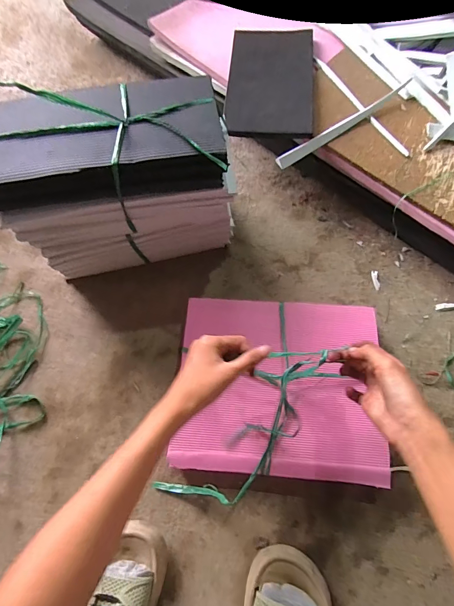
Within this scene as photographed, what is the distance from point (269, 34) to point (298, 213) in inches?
14.34

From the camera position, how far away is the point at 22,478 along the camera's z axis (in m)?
0.512

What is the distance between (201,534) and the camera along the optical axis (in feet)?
1.579

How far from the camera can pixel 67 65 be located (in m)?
0.824

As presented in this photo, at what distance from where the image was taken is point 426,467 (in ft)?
1.023

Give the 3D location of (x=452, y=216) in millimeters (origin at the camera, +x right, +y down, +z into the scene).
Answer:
(341, -130, 537)

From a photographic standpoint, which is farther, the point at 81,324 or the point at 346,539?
the point at 81,324

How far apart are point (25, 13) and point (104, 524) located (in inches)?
46.47

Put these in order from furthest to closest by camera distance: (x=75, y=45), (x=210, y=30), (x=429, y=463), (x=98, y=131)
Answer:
(x=75, y=45) > (x=210, y=30) > (x=98, y=131) > (x=429, y=463)

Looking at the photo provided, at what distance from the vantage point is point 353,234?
0.644 metres

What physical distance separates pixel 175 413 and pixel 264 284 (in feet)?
1.063

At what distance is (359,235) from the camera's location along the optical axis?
0.643 m

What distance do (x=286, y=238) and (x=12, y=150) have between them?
428 mm

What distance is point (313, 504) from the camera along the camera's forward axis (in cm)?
48.6

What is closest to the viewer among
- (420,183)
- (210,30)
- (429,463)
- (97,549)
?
(97,549)

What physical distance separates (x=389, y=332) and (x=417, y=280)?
112mm

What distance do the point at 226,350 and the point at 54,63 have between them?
2.790ft

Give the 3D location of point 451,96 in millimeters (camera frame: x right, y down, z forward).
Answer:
(389, -358, 616)

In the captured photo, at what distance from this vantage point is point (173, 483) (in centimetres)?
50.4

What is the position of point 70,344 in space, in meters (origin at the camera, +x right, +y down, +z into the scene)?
(-0.255, 0.068, 0.577)

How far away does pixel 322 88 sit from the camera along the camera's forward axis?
25.05 inches

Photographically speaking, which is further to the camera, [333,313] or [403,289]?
[403,289]

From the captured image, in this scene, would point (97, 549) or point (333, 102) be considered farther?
point (333, 102)
